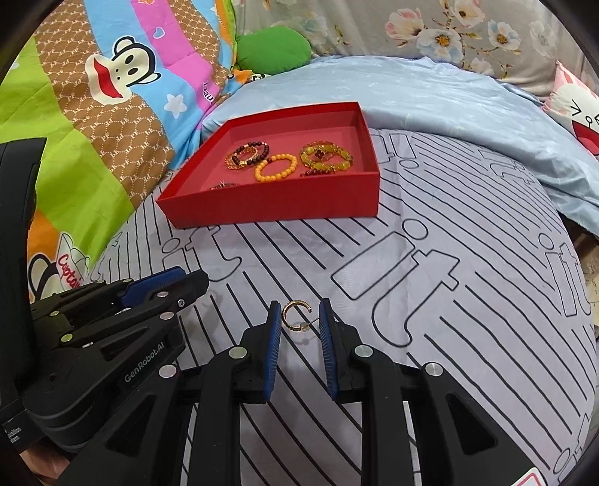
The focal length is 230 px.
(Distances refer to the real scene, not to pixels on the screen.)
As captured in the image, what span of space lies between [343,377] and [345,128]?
38.7 centimetres

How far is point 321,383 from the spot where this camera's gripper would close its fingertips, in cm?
5.2

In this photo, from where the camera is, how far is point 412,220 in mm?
202

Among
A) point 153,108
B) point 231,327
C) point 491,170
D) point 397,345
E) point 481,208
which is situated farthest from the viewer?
point 153,108

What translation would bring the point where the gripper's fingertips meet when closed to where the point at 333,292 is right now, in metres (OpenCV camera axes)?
(0.024, -0.005, 0.045)

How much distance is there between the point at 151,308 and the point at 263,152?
0.982ft

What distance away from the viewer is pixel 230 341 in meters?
0.165

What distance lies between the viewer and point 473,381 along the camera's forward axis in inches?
4.17

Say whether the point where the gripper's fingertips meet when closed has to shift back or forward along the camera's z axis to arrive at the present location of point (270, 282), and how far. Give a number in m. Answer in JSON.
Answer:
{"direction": "forward", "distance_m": 0.061}

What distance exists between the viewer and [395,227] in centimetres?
20.2

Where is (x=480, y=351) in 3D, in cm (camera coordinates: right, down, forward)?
(12.8, 7.1, 11.6)

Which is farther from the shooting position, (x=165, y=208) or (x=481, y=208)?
(x=165, y=208)

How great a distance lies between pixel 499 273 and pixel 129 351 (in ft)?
0.822

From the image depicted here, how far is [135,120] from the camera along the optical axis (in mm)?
311

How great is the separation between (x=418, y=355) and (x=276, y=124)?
0.403 m

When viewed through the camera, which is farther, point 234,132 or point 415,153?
point 234,132

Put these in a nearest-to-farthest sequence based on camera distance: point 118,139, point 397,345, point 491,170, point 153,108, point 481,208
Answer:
point 397,345
point 481,208
point 491,170
point 118,139
point 153,108

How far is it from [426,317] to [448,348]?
1.14 inches

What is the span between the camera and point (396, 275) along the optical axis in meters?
0.172

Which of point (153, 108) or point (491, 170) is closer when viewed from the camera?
point (491, 170)

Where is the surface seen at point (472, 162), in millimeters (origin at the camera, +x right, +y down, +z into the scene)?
(249, -129, 249)

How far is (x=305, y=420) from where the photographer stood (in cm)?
12.1

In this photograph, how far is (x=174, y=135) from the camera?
1.293 feet

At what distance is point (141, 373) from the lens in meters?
0.061

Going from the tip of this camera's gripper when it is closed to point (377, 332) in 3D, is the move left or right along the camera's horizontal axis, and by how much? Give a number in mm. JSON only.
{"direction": "right", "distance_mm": 52}

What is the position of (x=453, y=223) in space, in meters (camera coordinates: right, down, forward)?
(0.150, -0.028, 0.190)

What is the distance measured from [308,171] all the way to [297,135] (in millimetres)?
139
